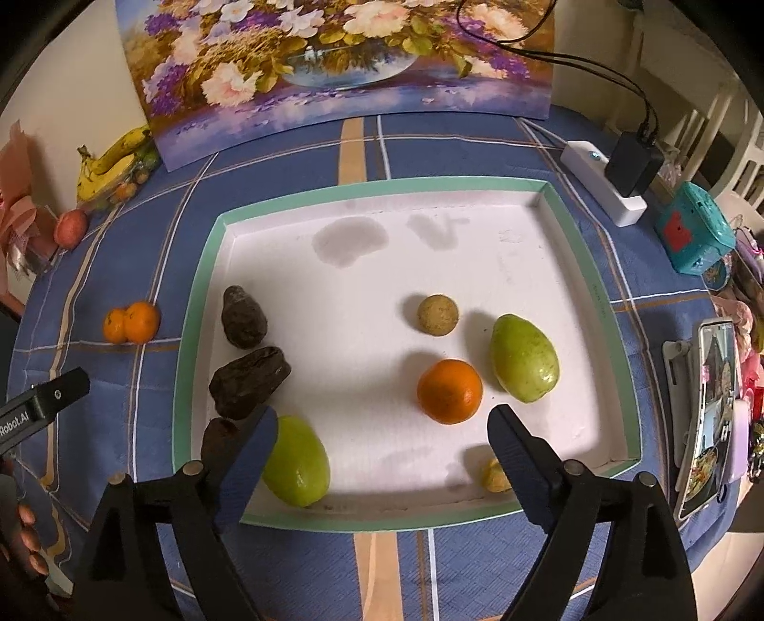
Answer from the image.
If a printed copy of the photo were rotated by 180 degrees once, where would the power strip be, left or right? Answer in JSON.
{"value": "left"}
Splitting the image down the middle, would the right piece hold less or more of the power strip than the left piece? Answer in JSON.
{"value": "more"}
